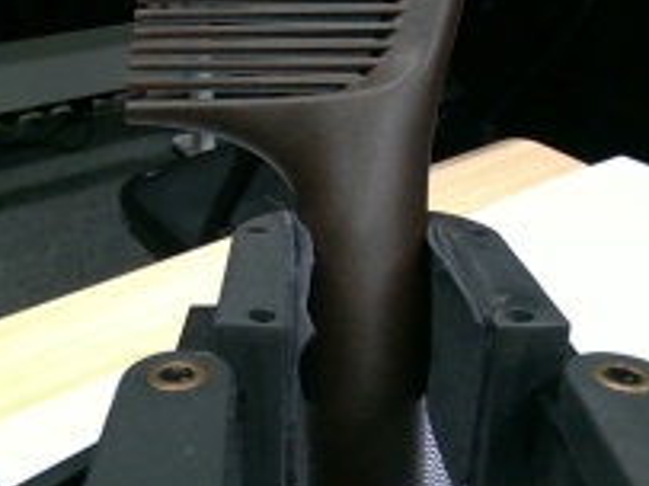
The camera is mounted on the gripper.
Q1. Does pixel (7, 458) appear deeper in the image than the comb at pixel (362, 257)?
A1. Yep

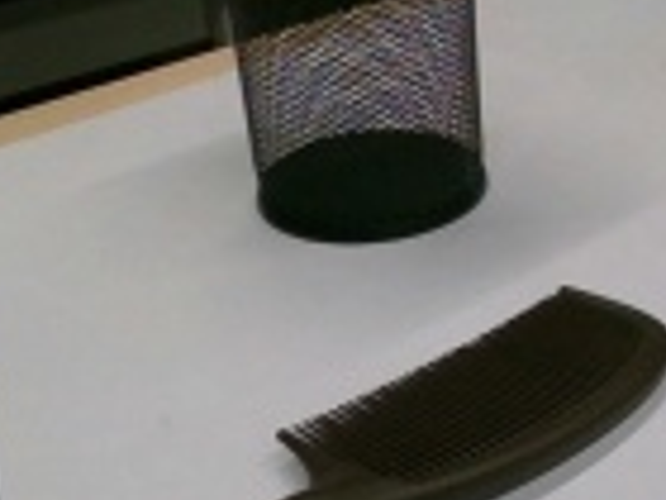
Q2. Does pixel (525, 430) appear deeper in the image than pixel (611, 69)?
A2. Nope

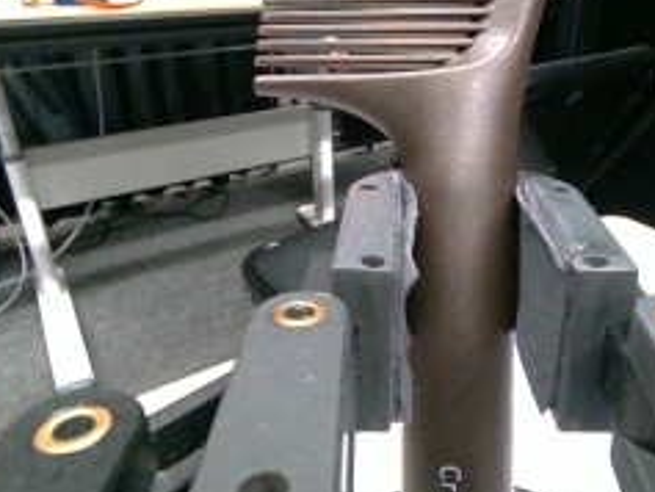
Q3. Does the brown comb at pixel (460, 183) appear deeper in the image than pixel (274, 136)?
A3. Nope

